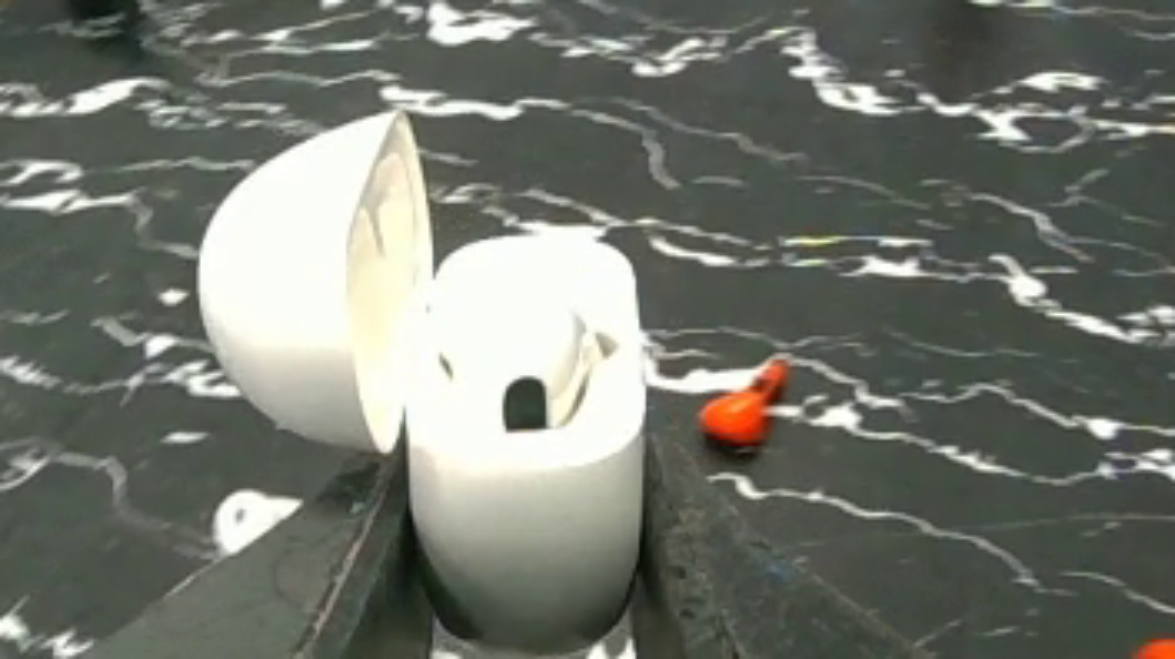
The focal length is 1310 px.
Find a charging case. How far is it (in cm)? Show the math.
Location: (494, 367)
Opposite edges: (282, 154), (635, 553)
Span in the image = sqrt((635 - 282)^2 + (553 - 154)^2) = 533 px
Actual span: about 4.6 cm
Depth = focal length * actual span / span in the image = 1310 * 4.6 / 533 = 11.3 cm
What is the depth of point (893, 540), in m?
0.321
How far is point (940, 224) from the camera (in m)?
0.410
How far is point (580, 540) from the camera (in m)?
0.107
